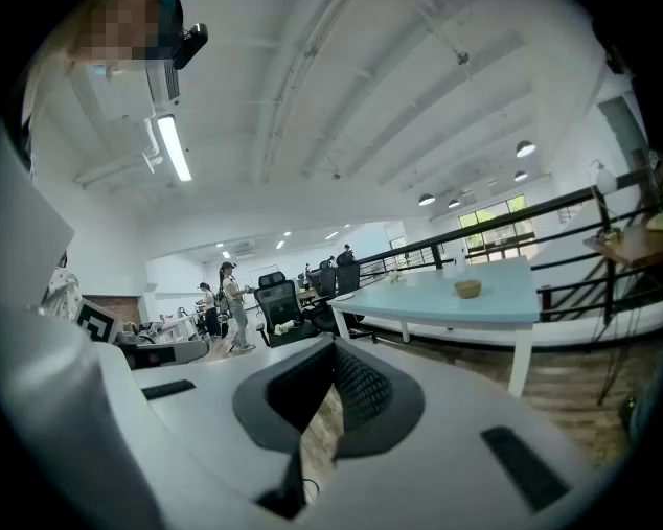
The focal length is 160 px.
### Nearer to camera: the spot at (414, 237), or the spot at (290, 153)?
spot at (290, 153)

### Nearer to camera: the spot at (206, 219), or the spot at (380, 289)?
spot at (380, 289)

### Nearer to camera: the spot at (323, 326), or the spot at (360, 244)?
spot at (323, 326)

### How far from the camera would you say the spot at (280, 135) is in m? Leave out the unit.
2.13

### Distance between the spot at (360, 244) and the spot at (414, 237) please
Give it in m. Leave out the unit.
1.88

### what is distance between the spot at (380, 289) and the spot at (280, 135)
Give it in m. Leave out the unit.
2.82

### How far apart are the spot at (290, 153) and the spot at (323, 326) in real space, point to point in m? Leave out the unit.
3.36

